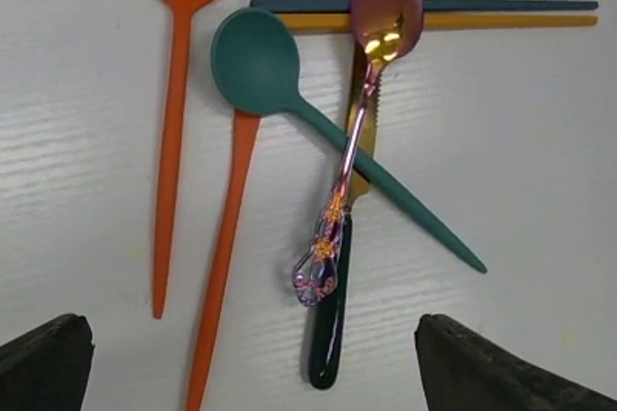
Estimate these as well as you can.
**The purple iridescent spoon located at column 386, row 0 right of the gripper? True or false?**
true

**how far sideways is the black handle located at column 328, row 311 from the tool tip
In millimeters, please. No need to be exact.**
30 mm to the right

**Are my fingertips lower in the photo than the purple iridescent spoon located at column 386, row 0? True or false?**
true

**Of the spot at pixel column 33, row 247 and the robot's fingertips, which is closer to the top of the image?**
the spot at pixel column 33, row 247

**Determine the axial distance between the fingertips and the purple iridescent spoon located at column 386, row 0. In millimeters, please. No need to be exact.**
176 mm

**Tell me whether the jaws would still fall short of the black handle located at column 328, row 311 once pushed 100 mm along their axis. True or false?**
false

